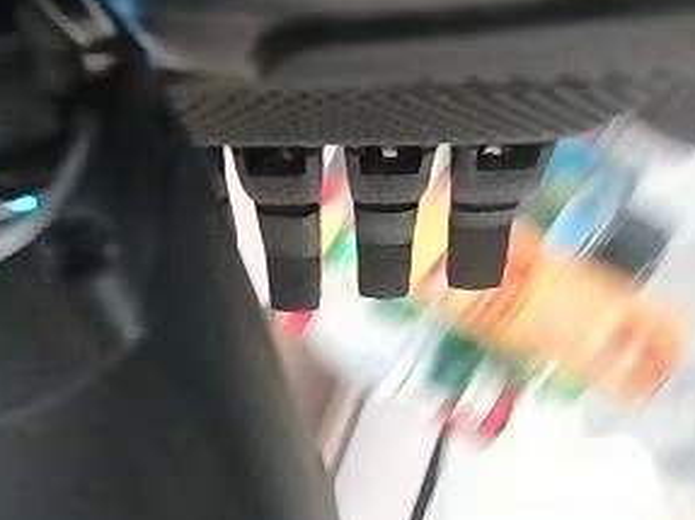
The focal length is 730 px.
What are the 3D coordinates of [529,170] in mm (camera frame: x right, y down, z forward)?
(28, -14, 116)

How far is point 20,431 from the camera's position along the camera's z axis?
0.06 m

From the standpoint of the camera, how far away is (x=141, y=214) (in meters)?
0.06

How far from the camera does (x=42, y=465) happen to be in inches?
2.48

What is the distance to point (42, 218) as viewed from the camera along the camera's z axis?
5.6 cm

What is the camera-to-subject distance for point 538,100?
7.2 cm

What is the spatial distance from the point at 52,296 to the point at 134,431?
15 mm

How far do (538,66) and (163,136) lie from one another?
1.28 inches

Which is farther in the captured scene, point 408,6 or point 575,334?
point 575,334

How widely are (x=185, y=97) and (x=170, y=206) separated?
0.01m

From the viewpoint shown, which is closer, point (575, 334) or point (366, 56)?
point (366, 56)

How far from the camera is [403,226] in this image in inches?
6.30

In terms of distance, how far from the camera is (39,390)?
60 millimetres

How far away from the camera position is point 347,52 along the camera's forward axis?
6.1cm

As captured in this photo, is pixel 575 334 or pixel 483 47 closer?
pixel 483 47

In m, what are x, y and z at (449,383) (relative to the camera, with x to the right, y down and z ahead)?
(0.073, 0.090, 0.531)

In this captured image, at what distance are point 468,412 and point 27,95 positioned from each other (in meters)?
0.51

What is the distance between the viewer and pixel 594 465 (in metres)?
0.38

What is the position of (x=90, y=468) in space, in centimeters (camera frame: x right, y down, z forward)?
(-2.4, 1.9, 6.4)

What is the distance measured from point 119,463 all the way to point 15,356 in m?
0.01
